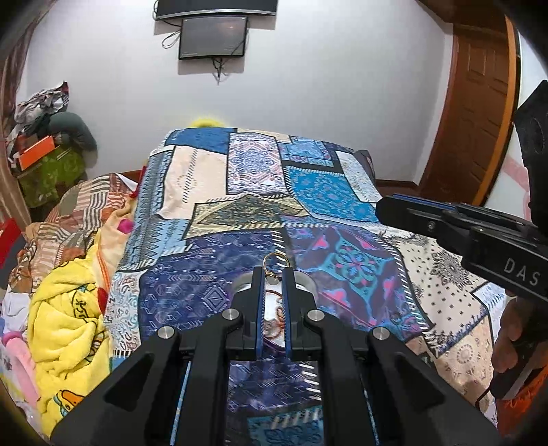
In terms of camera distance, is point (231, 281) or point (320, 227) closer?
point (231, 281)

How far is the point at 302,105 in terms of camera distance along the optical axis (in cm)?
129.2

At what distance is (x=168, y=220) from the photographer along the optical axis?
37.0cm

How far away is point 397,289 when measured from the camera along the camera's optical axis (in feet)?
0.918

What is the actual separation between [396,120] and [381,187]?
68.6cm

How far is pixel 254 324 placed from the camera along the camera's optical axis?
75 millimetres

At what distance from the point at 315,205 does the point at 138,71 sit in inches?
54.11

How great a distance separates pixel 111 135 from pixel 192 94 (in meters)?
0.665

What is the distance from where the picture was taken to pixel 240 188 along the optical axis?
0.534 metres

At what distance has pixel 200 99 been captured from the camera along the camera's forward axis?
3.694 feet

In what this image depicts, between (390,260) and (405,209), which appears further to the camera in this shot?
(390,260)

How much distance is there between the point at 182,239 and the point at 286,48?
134.9cm

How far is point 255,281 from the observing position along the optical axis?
0.103m

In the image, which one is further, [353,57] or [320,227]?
[353,57]

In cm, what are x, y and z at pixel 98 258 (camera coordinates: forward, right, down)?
(30.5, -35.3, 7.5)

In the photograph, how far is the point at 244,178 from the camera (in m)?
0.583

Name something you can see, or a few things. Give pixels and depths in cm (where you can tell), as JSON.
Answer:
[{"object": "patchwork bedspread", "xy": [239, 178], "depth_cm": 58.0}, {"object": "gold ring", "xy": [274, 263]}, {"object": "wooden door", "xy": [480, 119]}, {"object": "yellow blanket", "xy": [69, 315]}, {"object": "small white dish", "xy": [272, 308], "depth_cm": 21.5}]

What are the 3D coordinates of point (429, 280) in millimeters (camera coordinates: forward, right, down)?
(292, 277, 107)
